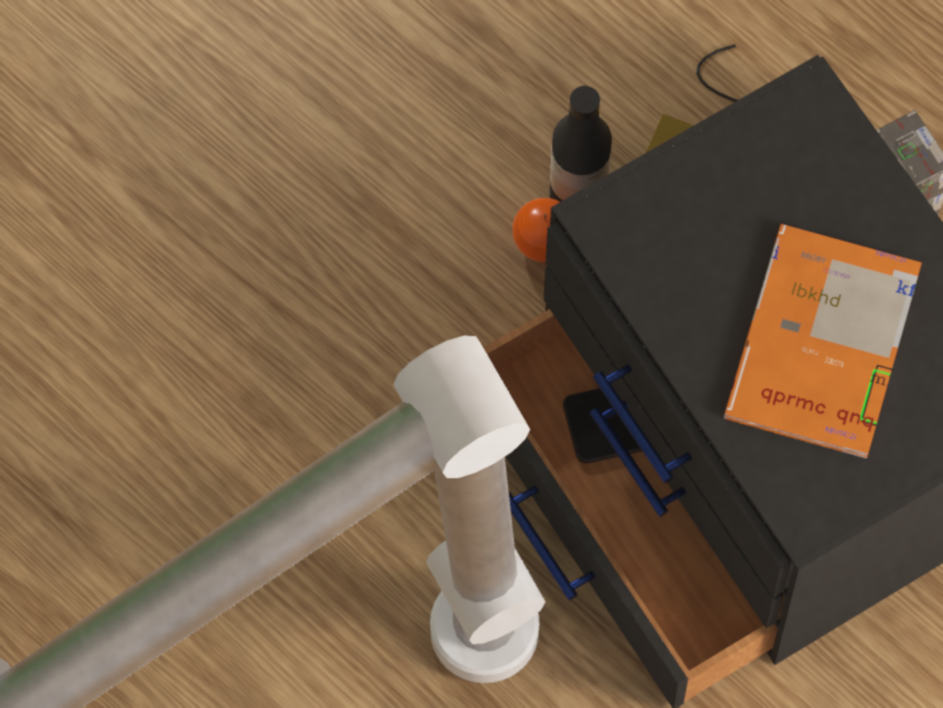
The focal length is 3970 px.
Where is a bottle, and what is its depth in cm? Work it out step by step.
Pixel: (580, 146)
Edge pixels: (552, 142), (611, 145)
Span in pixels = sqrt((611 - 552)^2 + (145 - 142)^2) = 59 px
Actual span: about 6.0 cm
Depth = focal length * actual span / span in pixels = 3970 * 6.0 / 59 = 403.7 cm
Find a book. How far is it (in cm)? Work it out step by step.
Pixel: (822, 341)
Edge pixels: (752, 321), (893, 360)
Span in pixels = sqrt((893 - 752)^2 + (360 - 321)^2) = 146 px
Actual span: about 13.7 cm
Depth = focal length * actual span / span in pixels = 3970 * 13.7 / 146 = 372.5 cm
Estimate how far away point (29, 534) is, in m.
3.98
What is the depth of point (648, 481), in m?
3.99
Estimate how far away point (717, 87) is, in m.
4.16
